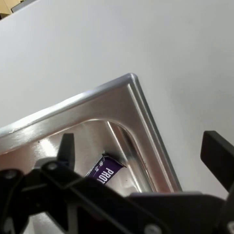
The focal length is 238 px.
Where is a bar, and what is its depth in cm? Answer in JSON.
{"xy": [108, 168], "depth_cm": 31.6}
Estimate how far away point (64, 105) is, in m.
0.284
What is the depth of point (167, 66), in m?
0.262
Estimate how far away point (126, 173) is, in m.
0.323
